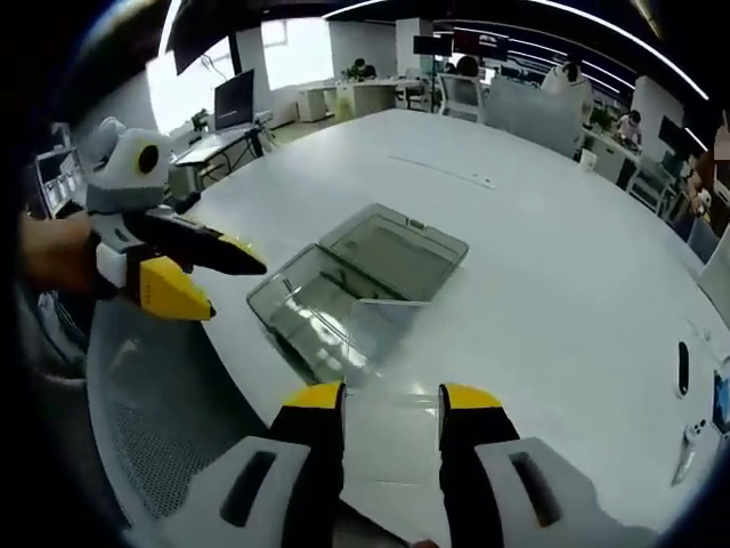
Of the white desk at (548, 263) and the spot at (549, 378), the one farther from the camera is the white desk at (548, 263).
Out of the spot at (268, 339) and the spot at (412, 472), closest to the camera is the spot at (412, 472).
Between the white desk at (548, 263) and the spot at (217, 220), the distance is 0.675 m.
